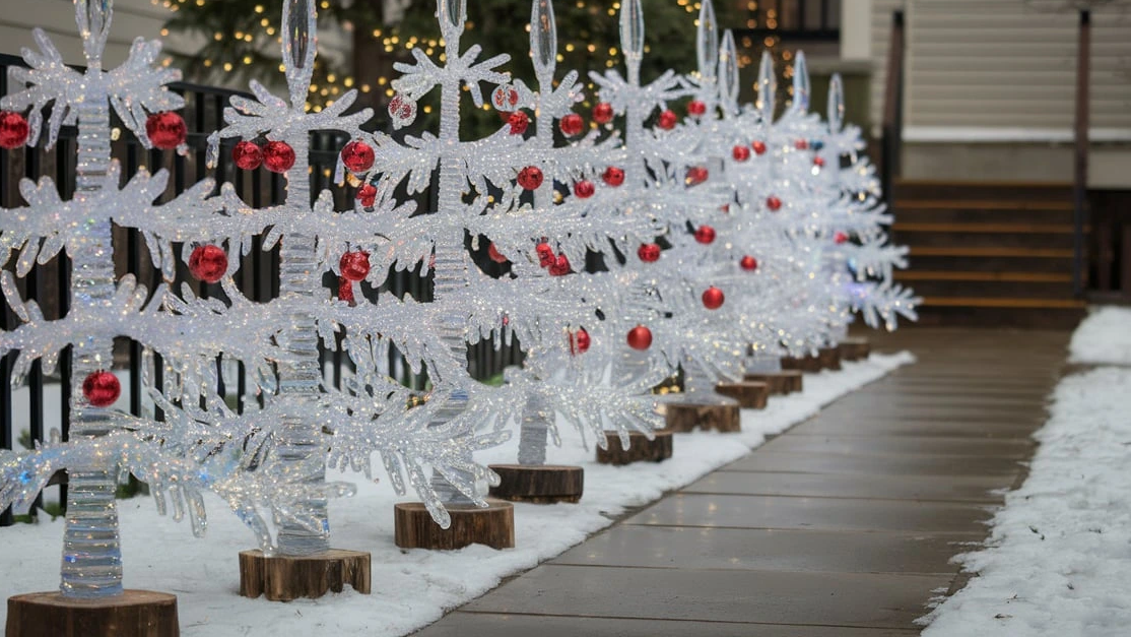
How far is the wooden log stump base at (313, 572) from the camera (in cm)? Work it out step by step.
Edges: (240, 576), (371, 574)
Actual size ≈ 34.1 cm
Size in the image = √((371 − 240)² + (576 − 574)²) = 131 px
Focal length ≈ 1820 px
Depth = focal length × actual size / size in the image = 1820 × 34.1 / 131 = 473.8 cm
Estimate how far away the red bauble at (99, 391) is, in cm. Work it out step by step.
Edges: (81, 389), (121, 389)
Actual size ≈ 8.9 cm
Size in the image = 121 − 81 = 40 px
Depth = focal length × actual size / size in the image = 1820 × 8.9 / 40 = 404.9 cm
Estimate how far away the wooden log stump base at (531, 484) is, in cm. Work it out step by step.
Edges: (490, 489), (583, 490)
Actual size ≈ 33.3 cm
Size in the image = √((583 − 490)² + (490 − 489)²) = 93 px
Depth = focal length × actual size / size in the image = 1820 × 33.3 / 93 = 651.7 cm
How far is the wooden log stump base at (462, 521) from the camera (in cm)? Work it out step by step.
Edges: (394, 524), (514, 524)
Actual size ≈ 36.8 cm
Size in the image = 514 − 394 = 120 px
Depth = focal length × actual size / size in the image = 1820 × 36.8 / 120 = 558.1 cm
